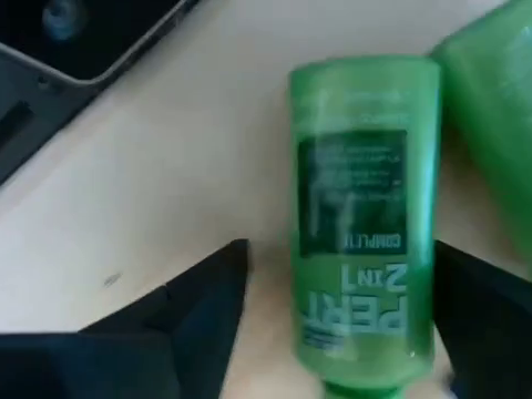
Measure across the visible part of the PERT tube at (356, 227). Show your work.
True size ≈ 3.3 cm
Endpoints: (294, 227), (433, 227)
Apparent size = 433 − 294 = 139 px
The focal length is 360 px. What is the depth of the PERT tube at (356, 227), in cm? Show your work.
Depth = focal length × true size ÷ apparent size = 360 × 3.3 ÷ 139 = 8.5 cm
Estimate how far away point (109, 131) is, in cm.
10.0
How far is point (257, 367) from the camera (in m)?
0.113
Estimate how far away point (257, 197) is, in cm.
10.4
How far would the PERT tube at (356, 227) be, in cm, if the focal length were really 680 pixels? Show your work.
Depth = focal length × true size ÷ apparent size = 680 × 3.3 ÷ 139 = 16.1 cm
